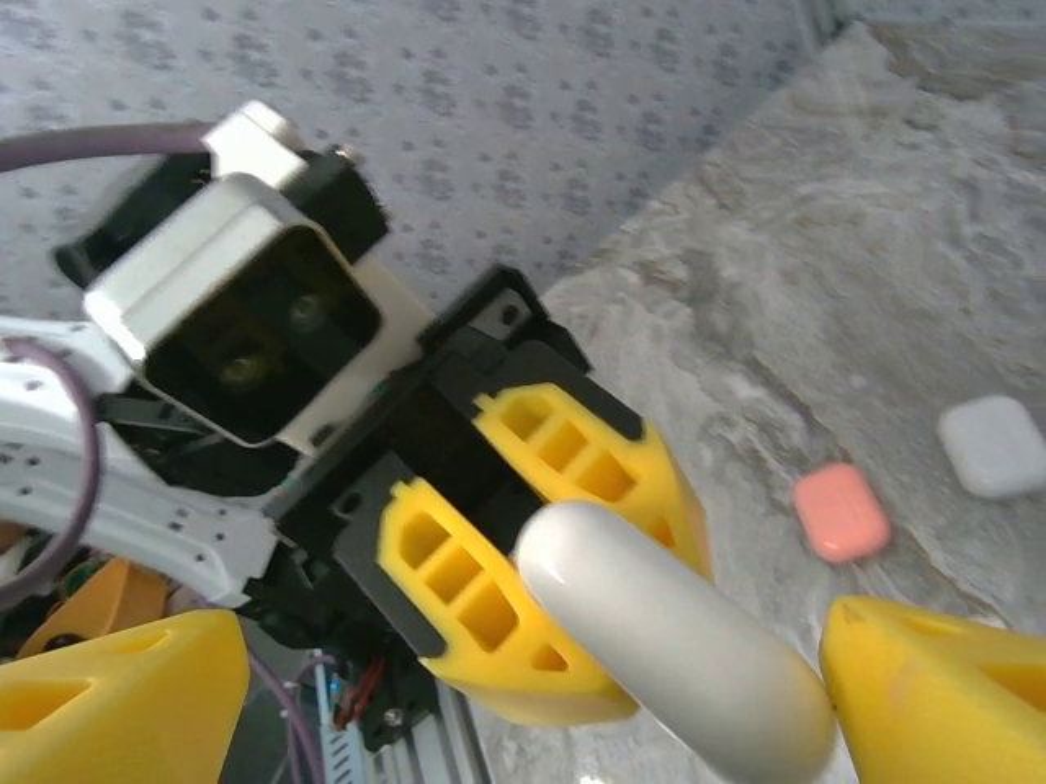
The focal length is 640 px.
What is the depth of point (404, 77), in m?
0.634
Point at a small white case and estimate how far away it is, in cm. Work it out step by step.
Location: (994, 445)
Edge pixels: (983, 396), (1003, 497)
Size in the image = √((1003 − 983)² + (497 − 396)²) = 103 px
Real size ≈ 6.0 cm
Depth = focal length × real size ÷ size in the image = 640 × 6.0 ÷ 103 = 37.3 cm
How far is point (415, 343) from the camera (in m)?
0.176
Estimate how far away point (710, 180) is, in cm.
68.0
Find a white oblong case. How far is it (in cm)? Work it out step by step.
Location: (687, 663)
Edge pixels: (632, 695), (725, 594)
Size in the image = √((725 − 632)² + (695 − 594)²) = 137 px
Real size ≈ 2.1 cm
Depth = focal length × real size ÷ size in the image = 640 × 2.1 ÷ 137 = 9.8 cm
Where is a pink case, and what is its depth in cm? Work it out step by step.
Location: (844, 510)
Edge pixels: (819, 470), (862, 557)
Size in the image = √((862 − 819)² + (557 − 470)²) = 97 px
Real size ≈ 5.8 cm
Depth = focal length × real size ÷ size in the image = 640 × 5.8 ÷ 97 = 38.3 cm
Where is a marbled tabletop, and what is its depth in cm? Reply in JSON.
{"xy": [850, 245], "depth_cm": 51.7}
